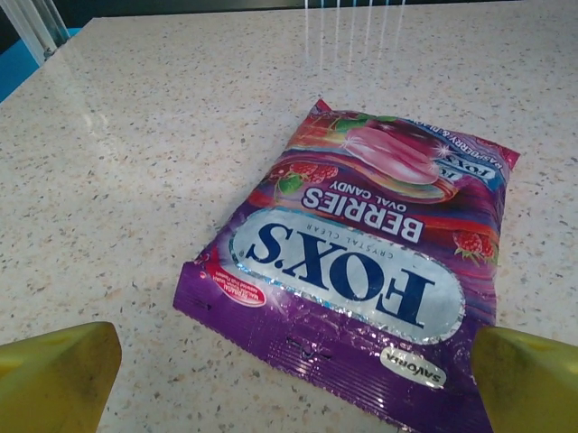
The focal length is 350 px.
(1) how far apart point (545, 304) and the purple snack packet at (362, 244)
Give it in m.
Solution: 0.090
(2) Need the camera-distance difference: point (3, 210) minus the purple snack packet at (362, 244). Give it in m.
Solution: 0.070
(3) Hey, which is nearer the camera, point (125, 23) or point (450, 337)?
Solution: point (450, 337)
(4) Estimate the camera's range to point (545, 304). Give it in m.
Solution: 0.156
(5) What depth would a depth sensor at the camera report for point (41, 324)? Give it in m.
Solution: 0.164
